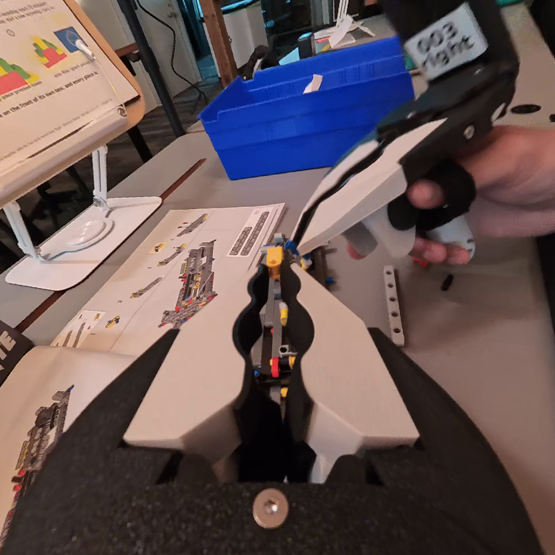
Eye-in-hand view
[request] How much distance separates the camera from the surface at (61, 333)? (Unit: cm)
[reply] 31.5 centimeters
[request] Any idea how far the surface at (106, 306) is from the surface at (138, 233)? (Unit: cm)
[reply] 15.9 centimeters
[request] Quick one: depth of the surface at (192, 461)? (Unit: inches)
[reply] 2.2 inches
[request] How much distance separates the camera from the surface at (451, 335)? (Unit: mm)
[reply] 218 millimeters
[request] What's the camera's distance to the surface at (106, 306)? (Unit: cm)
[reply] 33.1 centimeters
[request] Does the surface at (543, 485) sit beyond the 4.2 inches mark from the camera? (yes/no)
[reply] yes
